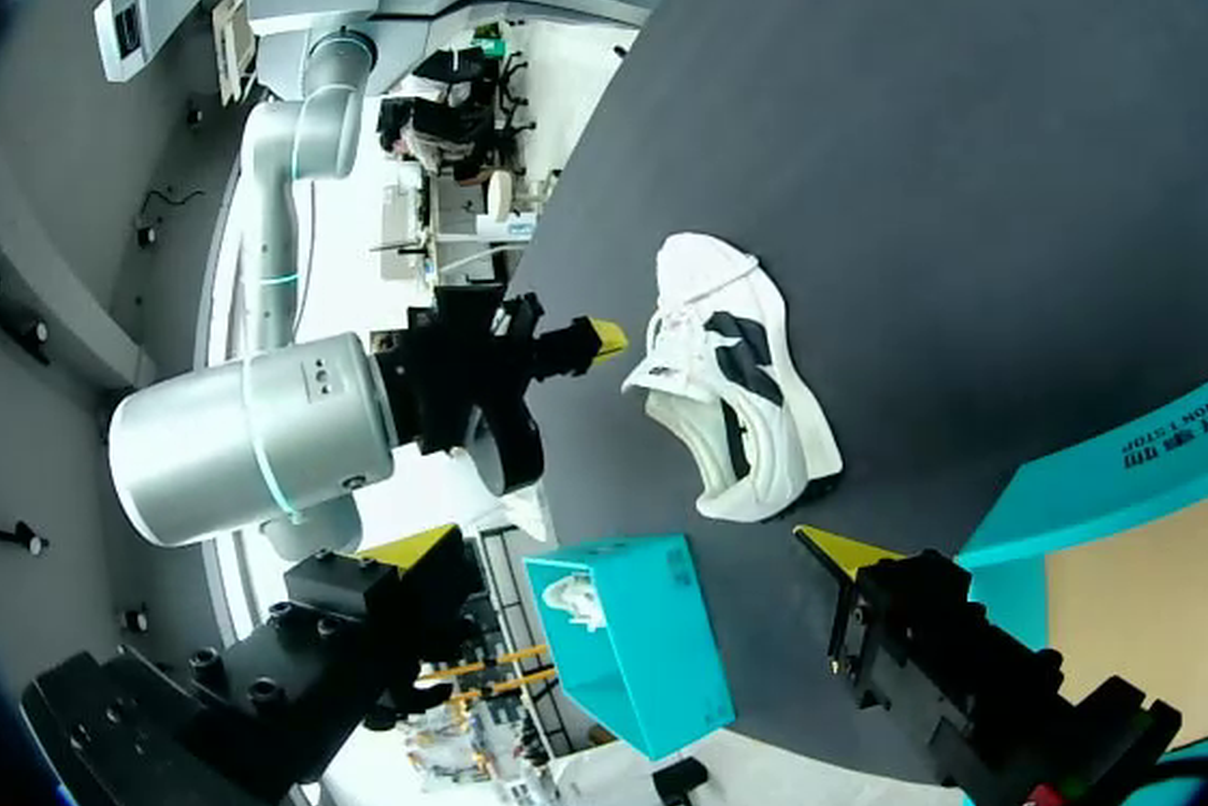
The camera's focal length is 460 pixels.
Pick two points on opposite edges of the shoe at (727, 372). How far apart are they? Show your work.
True span: about 13.8 cm
Endpoints: (654, 418), (786, 337)
Span in pixels = sqrt((786 - 654)^2 + (418 - 337)^2) = 155 px
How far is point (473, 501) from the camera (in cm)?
301.6
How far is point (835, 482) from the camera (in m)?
0.36
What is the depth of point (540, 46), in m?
3.04
